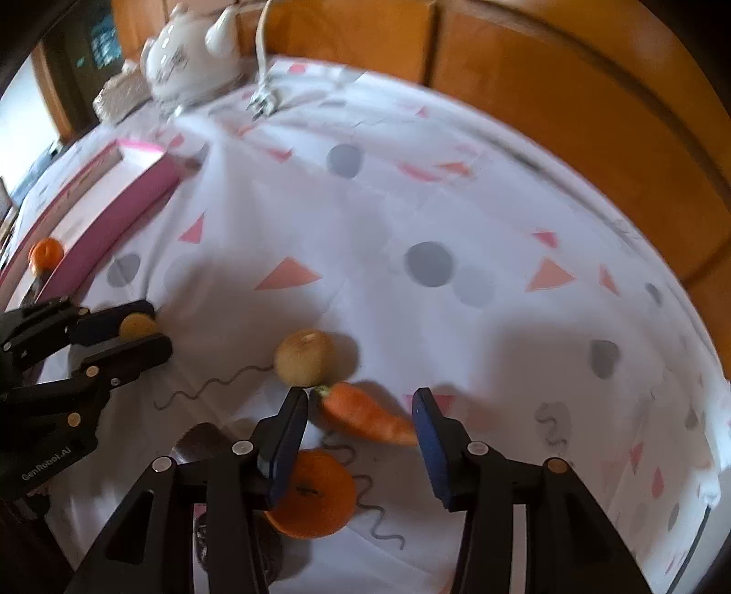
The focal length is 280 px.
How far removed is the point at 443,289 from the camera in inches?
6.11

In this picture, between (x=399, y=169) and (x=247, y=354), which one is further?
(x=399, y=169)

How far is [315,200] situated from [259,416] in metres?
0.14

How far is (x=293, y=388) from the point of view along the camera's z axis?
11.4 centimetres

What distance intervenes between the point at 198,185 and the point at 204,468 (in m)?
0.20

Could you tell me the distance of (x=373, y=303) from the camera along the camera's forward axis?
0.15 metres

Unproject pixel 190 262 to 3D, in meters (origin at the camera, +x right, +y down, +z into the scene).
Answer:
(-0.105, -0.035, 0.152)

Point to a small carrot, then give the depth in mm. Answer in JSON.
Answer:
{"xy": [366, 414], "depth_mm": 112}

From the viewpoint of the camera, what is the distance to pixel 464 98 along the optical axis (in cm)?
21.8

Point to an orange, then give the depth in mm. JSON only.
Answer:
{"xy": [313, 496], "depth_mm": 83}

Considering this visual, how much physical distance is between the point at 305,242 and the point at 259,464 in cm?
12.5

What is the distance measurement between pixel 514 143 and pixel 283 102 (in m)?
0.26

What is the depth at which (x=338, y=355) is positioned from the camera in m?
0.14

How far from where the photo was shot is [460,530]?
10.2 cm

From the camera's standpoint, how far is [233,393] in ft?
0.41

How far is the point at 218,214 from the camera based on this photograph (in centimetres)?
16.6

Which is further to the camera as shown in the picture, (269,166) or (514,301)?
(269,166)

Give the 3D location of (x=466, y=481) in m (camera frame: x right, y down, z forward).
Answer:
(0.031, 0.046, 0.066)
